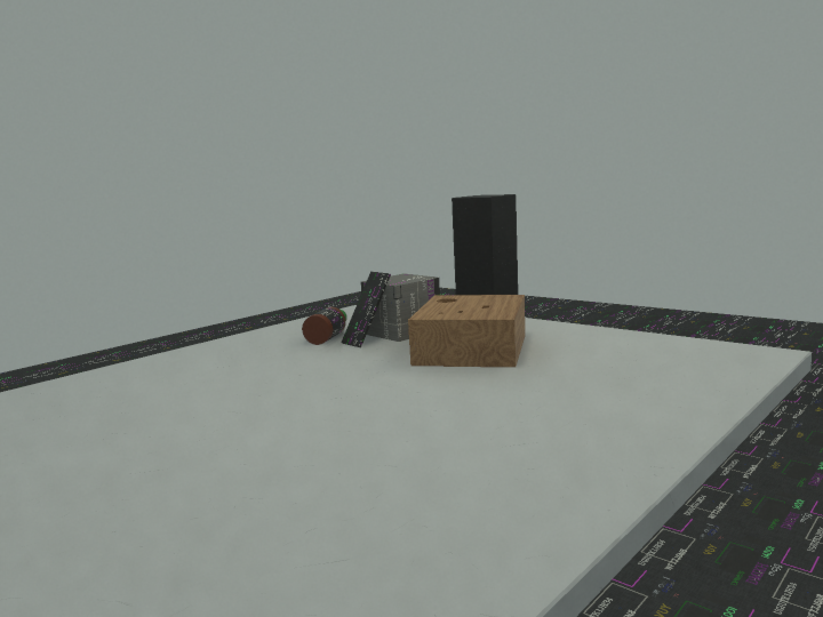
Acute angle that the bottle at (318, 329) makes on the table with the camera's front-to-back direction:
17 deg
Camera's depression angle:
11 deg
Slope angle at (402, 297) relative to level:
90 deg
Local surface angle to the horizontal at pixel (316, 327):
90 deg
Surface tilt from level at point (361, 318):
56 deg
